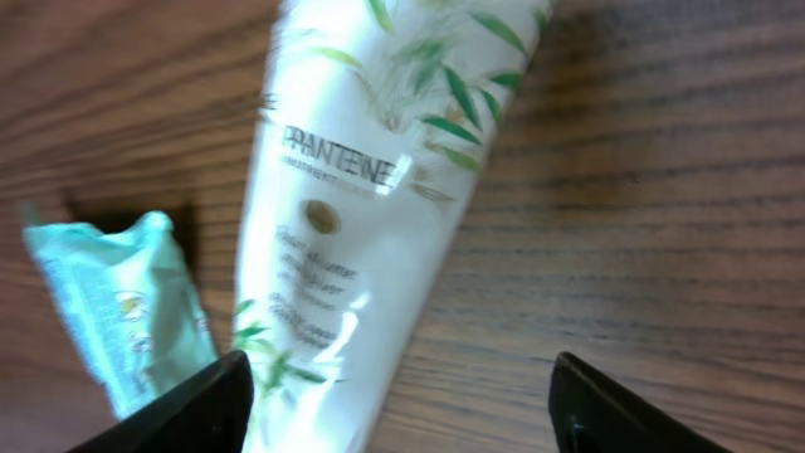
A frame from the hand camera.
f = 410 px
For a person standing opposite the camera and facing it, which side of the white Pantene tube seen at column 395, row 71 is the packet seen at column 121, row 287 on from their point of view, right or left?
[A] left [B] right
[B]
Does the white Pantene tube seen at column 395, row 71 sit sideways between the packet seen at column 121, row 287 and the image's right edge?
[A] yes [B] no
[A]
In top-left-origin pixel coordinates, would checking whether the y of the packet seen at column 121, row 287 exceeds the y of the white Pantene tube seen at column 395, row 71 return true?
[A] yes [B] no
[A]
If a lamp at the camera lit two equally pale objects, which would get more light, the white Pantene tube seen at column 395, row 71 or the packet seen at column 121, row 287?
[A] the packet [B] the white Pantene tube
[B]
Suppose a haze effect is added that grows stronger toward the top of the picture; which of the white Pantene tube seen at column 395, row 71 or the packet seen at column 121, row 287 looks hazier?
[A] the packet [B] the white Pantene tube
[B]
